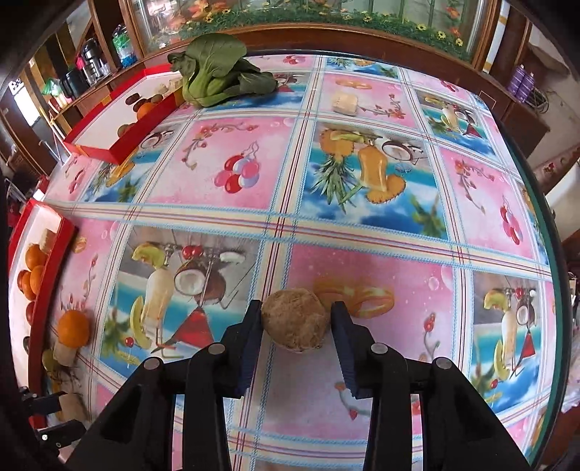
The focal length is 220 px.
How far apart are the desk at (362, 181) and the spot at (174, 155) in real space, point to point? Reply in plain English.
It comes to 191mm.

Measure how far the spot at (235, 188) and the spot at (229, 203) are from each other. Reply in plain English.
That's roughly 15mm.

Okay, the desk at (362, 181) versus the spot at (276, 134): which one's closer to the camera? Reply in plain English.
The desk at (362, 181) is the nearer one.

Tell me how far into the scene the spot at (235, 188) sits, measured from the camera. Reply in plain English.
Approximately 173mm.

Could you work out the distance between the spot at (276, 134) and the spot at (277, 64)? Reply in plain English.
Best guess: 225mm.

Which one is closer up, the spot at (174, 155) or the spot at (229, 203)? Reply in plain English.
Looks like the spot at (229, 203).

